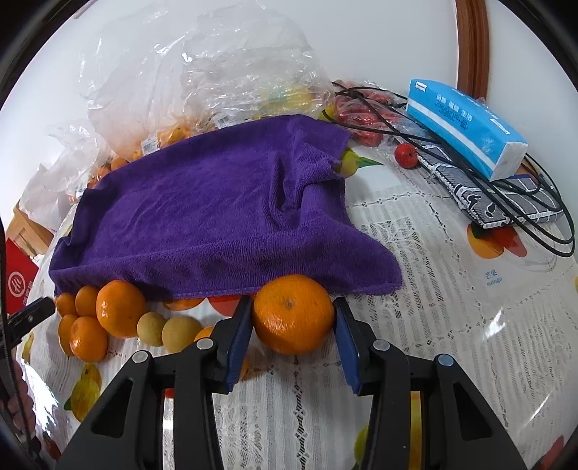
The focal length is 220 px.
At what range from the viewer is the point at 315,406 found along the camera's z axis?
9.5 cm

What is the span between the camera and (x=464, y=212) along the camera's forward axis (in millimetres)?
152

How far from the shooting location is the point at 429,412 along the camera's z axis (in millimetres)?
48

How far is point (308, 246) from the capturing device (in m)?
0.12

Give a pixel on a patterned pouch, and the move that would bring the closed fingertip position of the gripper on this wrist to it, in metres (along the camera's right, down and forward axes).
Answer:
(481, 203), offset (0.158, -0.073, 0.007)

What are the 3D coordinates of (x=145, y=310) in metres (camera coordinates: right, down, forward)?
(-0.108, 0.047, 0.132)

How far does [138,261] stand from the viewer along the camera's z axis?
12.7 centimetres

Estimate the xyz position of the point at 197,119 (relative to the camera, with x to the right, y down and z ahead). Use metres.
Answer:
(-0.141, -0.188, 0.268)

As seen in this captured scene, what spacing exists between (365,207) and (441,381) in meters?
0.15

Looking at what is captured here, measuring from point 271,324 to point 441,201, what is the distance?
17.6 centimetres

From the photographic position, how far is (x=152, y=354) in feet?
0.40

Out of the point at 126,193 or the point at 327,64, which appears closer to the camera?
the point at 126,193

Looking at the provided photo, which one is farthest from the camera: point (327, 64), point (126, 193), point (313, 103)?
point (327, 64)

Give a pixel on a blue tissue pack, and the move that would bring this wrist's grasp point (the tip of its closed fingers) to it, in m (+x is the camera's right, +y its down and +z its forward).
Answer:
[466,141], offset (0.186, -0.149, 0.036)

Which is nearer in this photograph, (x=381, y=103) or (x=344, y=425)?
(x=344, y=425)

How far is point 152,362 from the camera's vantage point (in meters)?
0.06

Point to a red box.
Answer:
(18, 286)

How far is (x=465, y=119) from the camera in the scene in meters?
0.15

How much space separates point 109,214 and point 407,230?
371 millimetres

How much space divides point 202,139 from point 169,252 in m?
0.20
